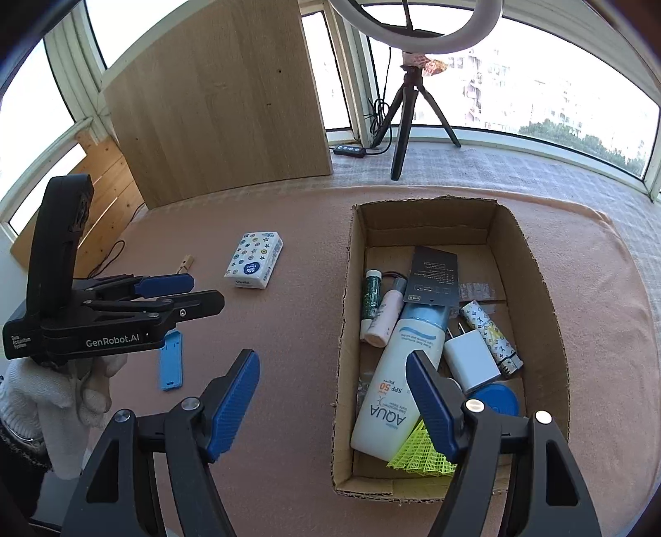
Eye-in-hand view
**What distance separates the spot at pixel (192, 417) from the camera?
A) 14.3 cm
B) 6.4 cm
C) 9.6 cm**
B)

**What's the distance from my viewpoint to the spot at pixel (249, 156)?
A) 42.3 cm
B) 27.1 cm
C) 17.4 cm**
A)

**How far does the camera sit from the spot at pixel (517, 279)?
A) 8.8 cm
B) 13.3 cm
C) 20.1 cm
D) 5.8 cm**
C)

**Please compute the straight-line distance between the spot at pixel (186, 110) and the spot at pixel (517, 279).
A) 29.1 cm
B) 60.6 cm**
B)

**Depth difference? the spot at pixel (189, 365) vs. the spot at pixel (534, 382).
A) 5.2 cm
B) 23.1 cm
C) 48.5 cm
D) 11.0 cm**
D)

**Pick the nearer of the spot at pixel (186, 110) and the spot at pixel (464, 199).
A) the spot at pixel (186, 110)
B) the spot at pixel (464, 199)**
B)

